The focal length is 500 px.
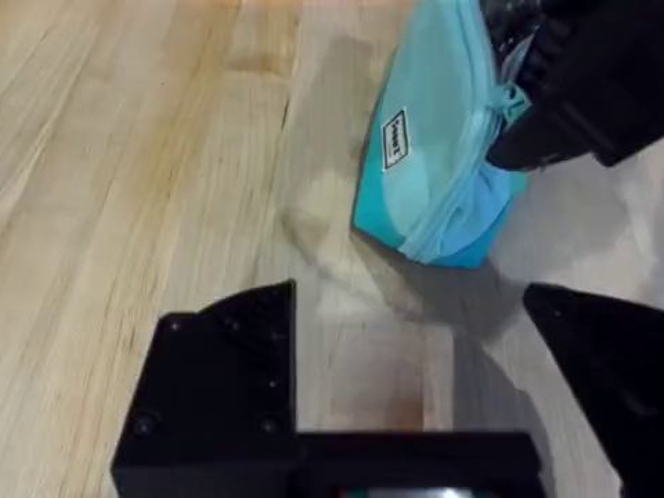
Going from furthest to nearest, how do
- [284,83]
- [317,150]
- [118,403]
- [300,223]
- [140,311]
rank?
1. [284,83]
2. [317,150]
3. [300,223]
4. [140,311]
5. [118,403]

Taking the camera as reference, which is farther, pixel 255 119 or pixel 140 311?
pixel 255 119

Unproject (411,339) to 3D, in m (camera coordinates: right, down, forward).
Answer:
(0.041, 0.048, 0.267)

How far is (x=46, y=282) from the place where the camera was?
24.9 cm

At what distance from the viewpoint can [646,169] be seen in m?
0.36

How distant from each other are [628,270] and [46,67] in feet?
1.27

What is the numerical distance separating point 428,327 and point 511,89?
124mm

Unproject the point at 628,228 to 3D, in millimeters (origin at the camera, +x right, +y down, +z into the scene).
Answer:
(186, -13, 330)

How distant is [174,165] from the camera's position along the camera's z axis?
0.30 metres

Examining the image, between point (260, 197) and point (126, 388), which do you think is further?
point (260, 197)

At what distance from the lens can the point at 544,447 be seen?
251mm

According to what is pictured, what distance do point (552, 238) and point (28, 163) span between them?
315mm

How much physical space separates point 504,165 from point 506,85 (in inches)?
1.63

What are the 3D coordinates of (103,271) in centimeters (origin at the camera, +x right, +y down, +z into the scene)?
(-12.0, 1.2, 25.7)

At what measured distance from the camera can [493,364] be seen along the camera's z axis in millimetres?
268

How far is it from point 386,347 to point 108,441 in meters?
0.14

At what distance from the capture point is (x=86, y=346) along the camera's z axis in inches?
9.32

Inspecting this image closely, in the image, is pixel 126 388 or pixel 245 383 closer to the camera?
pixel 245 383

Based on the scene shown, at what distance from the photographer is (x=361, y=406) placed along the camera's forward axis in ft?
0.81

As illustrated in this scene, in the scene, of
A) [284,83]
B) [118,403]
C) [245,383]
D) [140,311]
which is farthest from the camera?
[284,83]

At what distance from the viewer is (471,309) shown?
282 mm

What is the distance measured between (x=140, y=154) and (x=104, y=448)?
16.8cm

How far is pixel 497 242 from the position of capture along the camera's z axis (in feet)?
1.01
